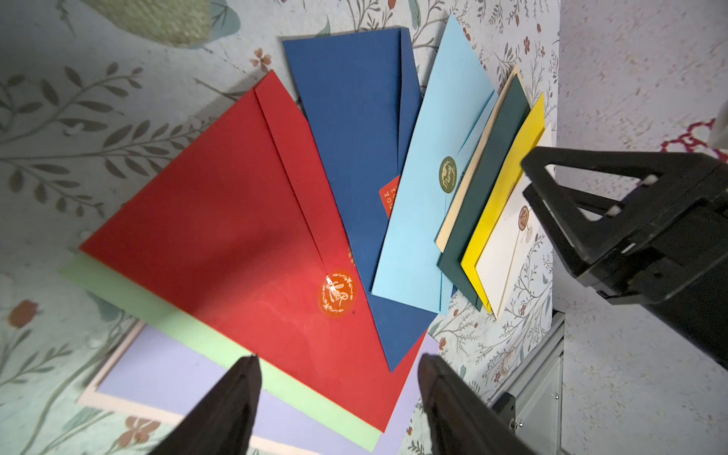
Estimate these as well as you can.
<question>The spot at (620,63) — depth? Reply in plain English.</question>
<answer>The z-distance from the camera to the spot at (620,63) is 34.2 centimeters.</answer>
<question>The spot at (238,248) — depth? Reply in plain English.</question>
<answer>The z-distance from the camera to the spot at (238,248) is 12.7 centimeters.</answer>
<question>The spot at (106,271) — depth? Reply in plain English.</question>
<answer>The z-distance from the camera to the spot at (106,271) is 10.1 centimeters.</answer>
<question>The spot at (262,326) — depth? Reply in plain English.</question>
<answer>The z-distance from the camera to the spot at (262,326) is 13.8 centimeters.</answer>
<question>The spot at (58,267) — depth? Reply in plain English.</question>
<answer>The z-distance from the camera to the spot at (58,267) is 9.4 centimeters.</answer>
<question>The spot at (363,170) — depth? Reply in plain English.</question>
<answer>The z-distance from the camera to the spot at (363,170) is 16.5 centimeters.</answer>
